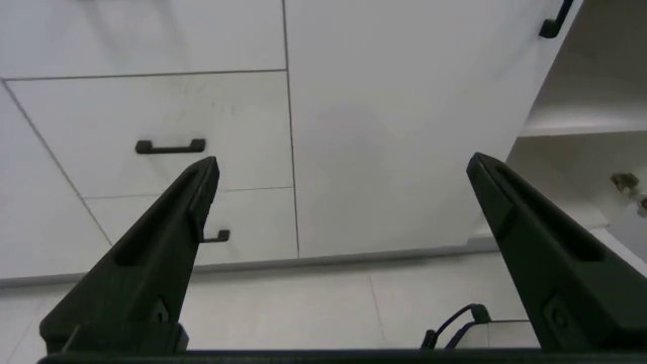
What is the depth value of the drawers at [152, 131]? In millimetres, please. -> roughly 502 millimetres
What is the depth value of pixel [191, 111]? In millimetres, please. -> roughly 486 millimetres
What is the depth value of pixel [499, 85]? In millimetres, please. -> roughly 503 millimetres
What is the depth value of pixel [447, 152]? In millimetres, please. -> roughly 578 millimetres
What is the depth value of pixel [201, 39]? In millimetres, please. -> roughly 422 millimetres
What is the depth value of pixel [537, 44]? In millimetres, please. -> roughly 467 millimetres
